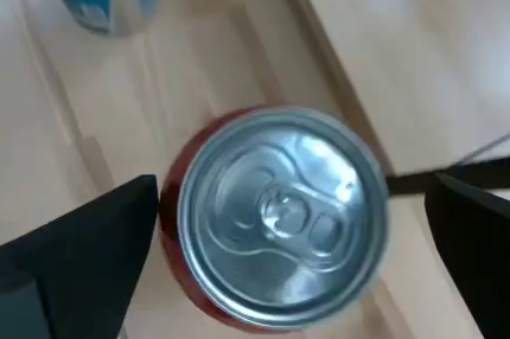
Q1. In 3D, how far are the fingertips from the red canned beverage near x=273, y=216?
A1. Around 0.016m

